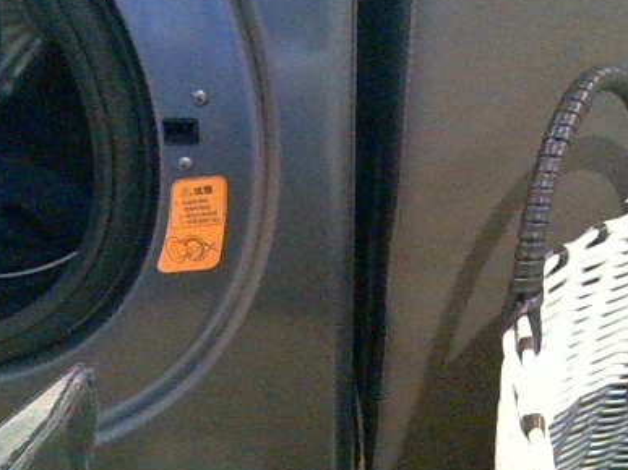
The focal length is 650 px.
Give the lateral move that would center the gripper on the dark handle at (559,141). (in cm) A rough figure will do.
I'd say 9 centimetres right.
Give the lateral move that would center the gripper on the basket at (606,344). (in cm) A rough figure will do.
I'd say 16 centimetres right.
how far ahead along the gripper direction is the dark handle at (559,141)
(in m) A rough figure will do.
About 0.15 metres along the axis.
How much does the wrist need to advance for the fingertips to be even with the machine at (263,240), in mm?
226 millimetres forward.
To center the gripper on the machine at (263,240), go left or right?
Left.
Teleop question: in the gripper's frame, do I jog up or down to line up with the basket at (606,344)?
The gripper should go down.
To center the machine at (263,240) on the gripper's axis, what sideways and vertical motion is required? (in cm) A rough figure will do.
Go 3 centimetres left and 11 centimetres down.
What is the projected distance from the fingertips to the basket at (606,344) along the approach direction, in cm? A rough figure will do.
About 20 centimetres, forward only.
